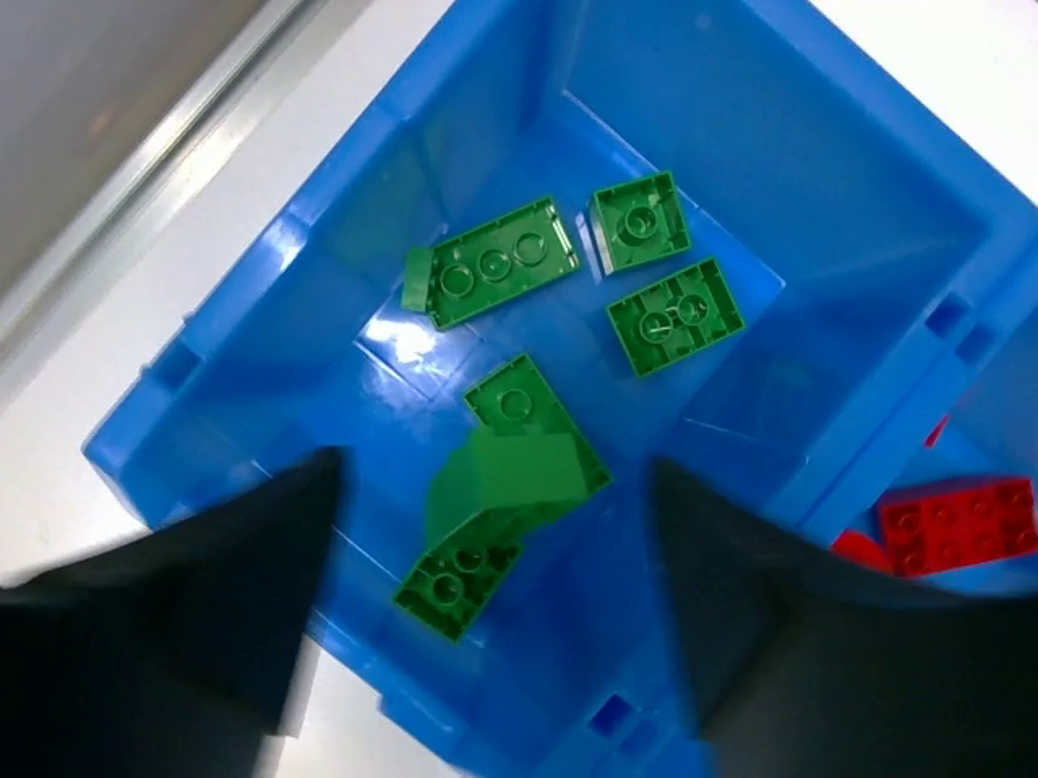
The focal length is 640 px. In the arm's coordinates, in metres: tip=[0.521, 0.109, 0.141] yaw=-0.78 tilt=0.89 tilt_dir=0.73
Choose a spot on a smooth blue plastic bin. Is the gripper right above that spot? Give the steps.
Smooth blue plastic bin: pixel (873, 250)
Where the gripper would land: (486, 437)
Error right in the image ≈ 0.122 m
Error up in the image ≈ 0.063 m
Image right, in the arm's axes = (cos(yaw), sin(yaw)) = (cos(-0.78), sin(-0.78)) = (0.711, -0.703)
Image up, in the arm's axes = (-sin(yaw), cos(yaw)) = (0.703, 0.711)
Move = error right × image right + error up × image up = 0.122 × (0.711, -0.703) + 0.063 × (0.703, 0.711) = (0.131, -0.041) m
Target = tip + move = (0.521, 0.109) + (0.131, -0.041) = (0.652, 0.068) m
Length of the move = √(0.131² + (-0.041)²) = 0.137 m
Lined up (within 0.02 m)? 0.137 ≥ 0.02, so no
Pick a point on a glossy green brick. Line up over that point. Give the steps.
Glossy green brick: pixel (506, 258)
Where the gripper would land: (486, 437)
Error right in the image ≈ 0.007 m
Error up in the image ≈ 0.071 m
Image right, in the arm's axes = (cos(yaw), sin(yaw)) = (cos(-0.78), sin(-0.78)) = (0.711, -0.703)
Image up, in the arm's axes = (-sin(yaw), cos(yaw)) = (0.703, 0.711)
Move = error right × image right + error up × image up = 0.007 × (0.711, -0.703) + 0.071 × (0.703, 0.711) = (0.055, 0.046) m
Target = tip + move = (0.521, 0.109) + (0.055, 0.046) = (0.576, 0.155) m
Length of the move = √(0.055² + 0.046²) = 0.072 m
Lined up before the move (within 0.02 m)? 0.072 ≥ 0.02, so no
